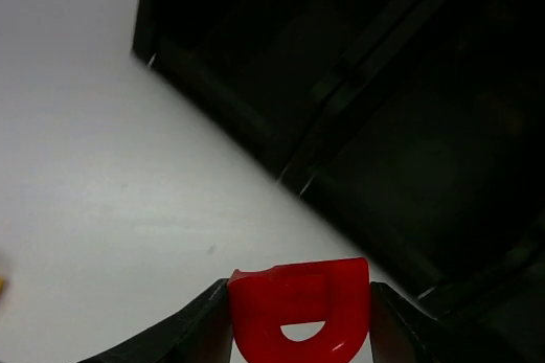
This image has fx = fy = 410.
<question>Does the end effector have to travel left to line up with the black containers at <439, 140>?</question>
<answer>Nope</answer>
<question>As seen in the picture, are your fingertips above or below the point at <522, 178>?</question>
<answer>Below</answer>
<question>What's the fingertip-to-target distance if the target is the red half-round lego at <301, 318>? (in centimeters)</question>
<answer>1.4 cm</answer>
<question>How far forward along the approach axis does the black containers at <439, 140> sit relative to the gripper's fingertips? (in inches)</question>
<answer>5.4 in</answer>
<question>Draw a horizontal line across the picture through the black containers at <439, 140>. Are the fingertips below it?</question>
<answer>Yep</answer>
